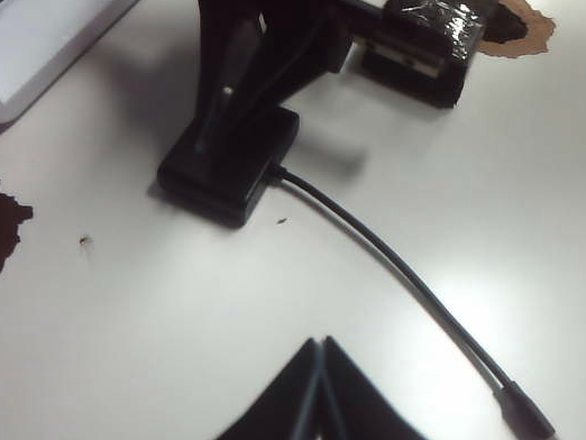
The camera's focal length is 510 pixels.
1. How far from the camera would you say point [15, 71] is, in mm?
It's roughly 287 mm from the lens.
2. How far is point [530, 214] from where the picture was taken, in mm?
Approximately 286 mm.
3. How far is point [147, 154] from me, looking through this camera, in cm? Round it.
Maybe 29 cm.
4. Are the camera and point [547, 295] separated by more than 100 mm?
yes
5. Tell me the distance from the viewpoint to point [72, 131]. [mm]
Maybe 289 mm.
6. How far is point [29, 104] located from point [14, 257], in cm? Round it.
Around 9 cm.
